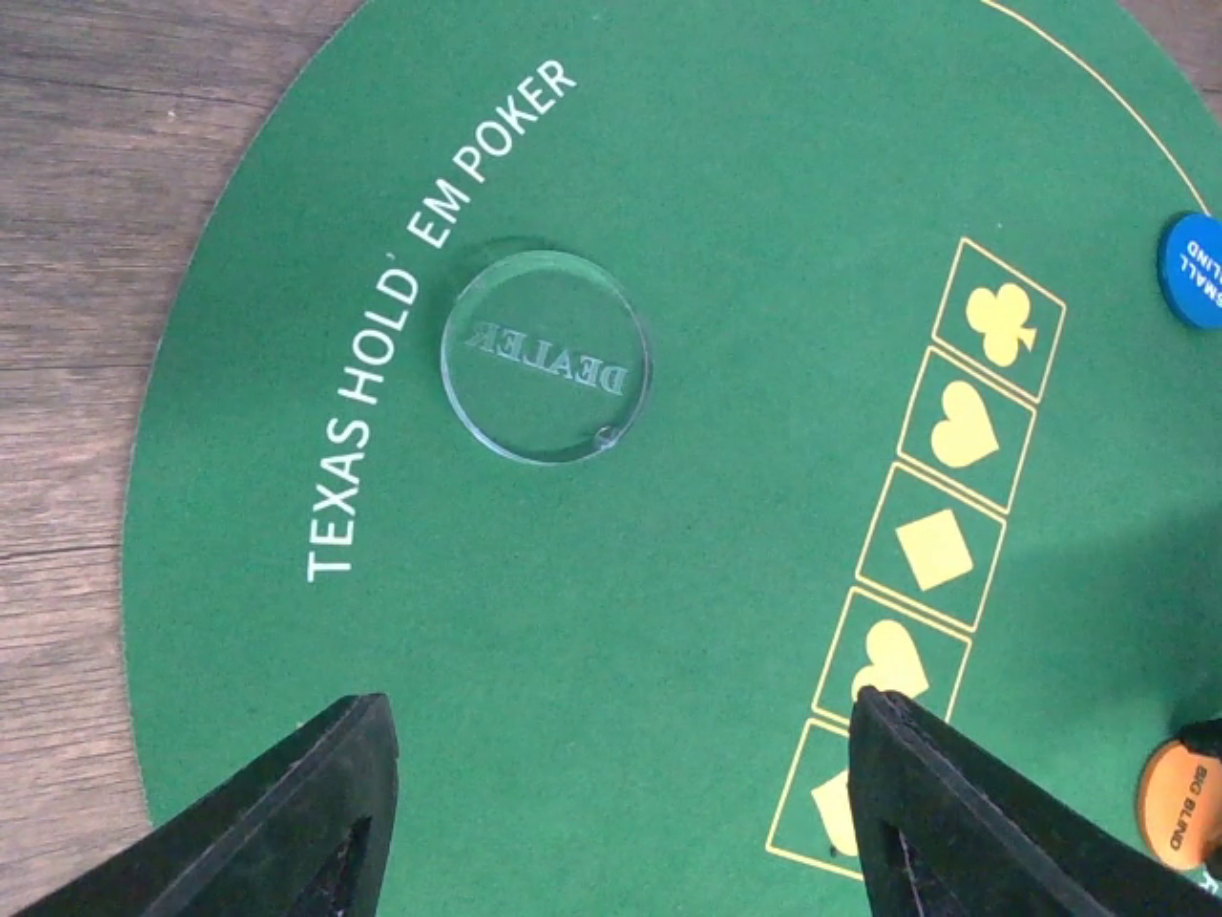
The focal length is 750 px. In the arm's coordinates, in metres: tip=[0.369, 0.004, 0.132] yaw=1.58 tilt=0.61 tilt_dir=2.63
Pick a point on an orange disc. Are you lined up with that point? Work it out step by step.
Orange disc: pixel (1180, 782)
Going straight down, the gripper lands at: (483, 627)
Error right in the picture ~ 0.274 m
Error up in the picture ~ -0.077 m
Picture right, in the arm's axes = (cos(yaw), sin(yaw)) = (cos(1.58), sin(1.58)) = (-0.009, 1.000)
Picture up, in the arm's axes = (-sin(yaw), cos(yaw)) = (-1.000, -0.009)
Move = error right * picture right + error up * picture up = 0.274 * (-0.009, 1.000) + (-0.077) * (-1.000, -0.009) = (0.075, 0.275) m
Goal = tip + move = (0.369, 0.004) + (0.075, 0.275) = (0.444, 0.279) m
Distance to move = sqrt(0.075**2 + 0.275**2) = 0.285 m
Lined up (within 0.02 m)? 0.285 >= 0.02, so no
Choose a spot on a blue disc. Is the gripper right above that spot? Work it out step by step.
Blue disc: pixel (1190, 253)
Going straight down, the gripper lands at: (483, 627)
Error right in the picture ~ 0.295 m
Error up in the picture ~ 0.139 m
Picture right, in the arm's axes = (cos(yaw), sin(yaw)) = (cos(1.58), sin(1.58)) = (-0.009, 1.000)
Picture up, in the arm's axes = (-sin(yaw), cos(yaw)) = (-1.000, -0.009)
Move = error right * picture right + error up * picture up = 0.295 * (-0.009, 1.000) + 0.139 * (-1.000, -0.009) = (-0.142, 0.294) m
Goal = tip + move = (0.369, 0.004) + (-0.142, 0.294) = (0.227, 0.298) m
Distance to move = sqrt((-0.142)**2 + 0.294**2) = 0.326 m
Lined up (within 0.02 m)? 0.326 >= 0.02, so no
